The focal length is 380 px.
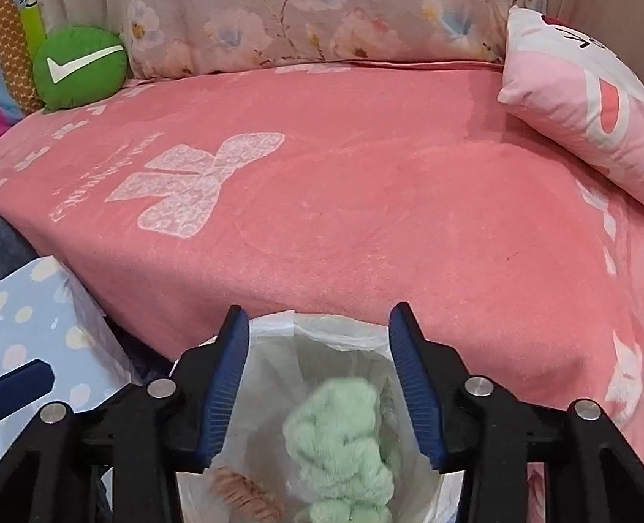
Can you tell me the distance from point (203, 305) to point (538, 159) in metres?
0.491

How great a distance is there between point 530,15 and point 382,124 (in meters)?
0.398

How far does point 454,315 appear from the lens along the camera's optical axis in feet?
1.059

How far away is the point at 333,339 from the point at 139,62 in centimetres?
115.5

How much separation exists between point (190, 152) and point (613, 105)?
68.1 cm

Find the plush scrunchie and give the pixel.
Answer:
(340, 460)

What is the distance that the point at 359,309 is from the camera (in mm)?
348

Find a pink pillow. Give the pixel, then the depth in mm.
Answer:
[598,112], 399 mm

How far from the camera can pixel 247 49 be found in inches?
35.36

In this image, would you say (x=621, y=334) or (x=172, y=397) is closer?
(x=172, y=397)

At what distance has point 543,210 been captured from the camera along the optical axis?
39.5 centimetres

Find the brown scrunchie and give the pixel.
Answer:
(249, 489)

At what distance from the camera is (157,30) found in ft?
2.960

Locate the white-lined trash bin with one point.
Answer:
(255, 349)

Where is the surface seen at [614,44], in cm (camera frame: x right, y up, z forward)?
(63.2, 43.9, 52.6)

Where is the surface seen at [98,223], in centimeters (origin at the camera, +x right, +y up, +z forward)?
(-32.0, 4.8, 47.7)

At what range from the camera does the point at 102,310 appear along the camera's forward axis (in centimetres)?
56.9

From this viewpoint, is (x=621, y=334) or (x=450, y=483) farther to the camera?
(x=621, y=334)

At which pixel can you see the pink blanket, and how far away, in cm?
(378, 202), 44.3 cm

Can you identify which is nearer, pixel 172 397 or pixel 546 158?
pixel 172 397

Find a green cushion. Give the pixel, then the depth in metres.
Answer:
[80,66], 0.933 metres

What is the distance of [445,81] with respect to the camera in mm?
699

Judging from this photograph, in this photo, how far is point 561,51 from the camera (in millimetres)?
432
